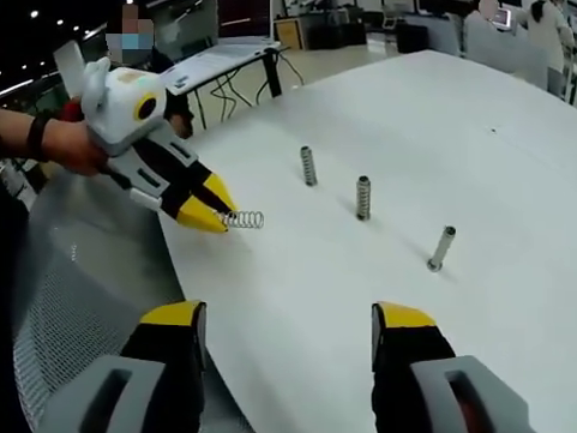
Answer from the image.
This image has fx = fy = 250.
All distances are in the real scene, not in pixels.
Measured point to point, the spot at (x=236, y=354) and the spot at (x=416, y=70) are 34.1 inches apart.
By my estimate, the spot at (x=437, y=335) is 2.9 inches from the camera.
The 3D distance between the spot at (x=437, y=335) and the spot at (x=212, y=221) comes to 7.9 inches.
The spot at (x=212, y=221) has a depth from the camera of 8.9 inches.
